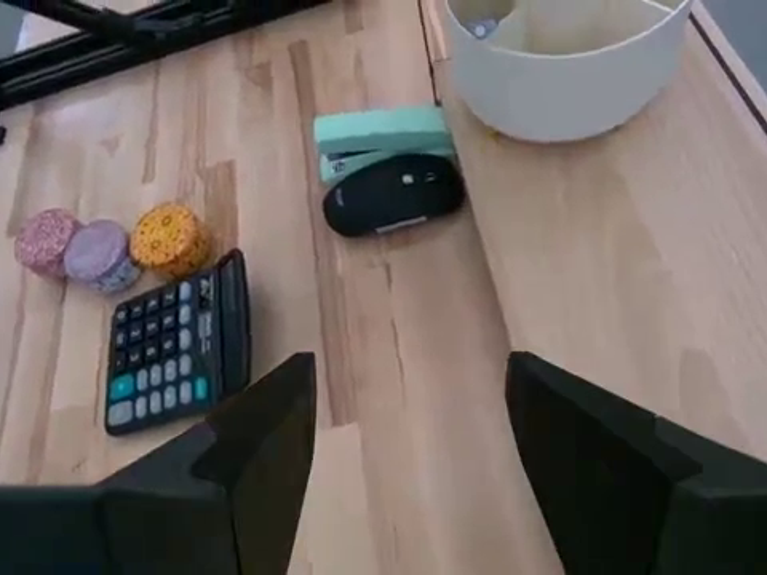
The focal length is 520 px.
Which side of centre would the white round divided container at x=571, y=64 appear on in a copy of this photo wrongly mirrored left-to-right twice, right or left?
right
With x increasing rightward, is the step dx from the image centre to the purple patterned tin at x=99, y=264 positive?
no
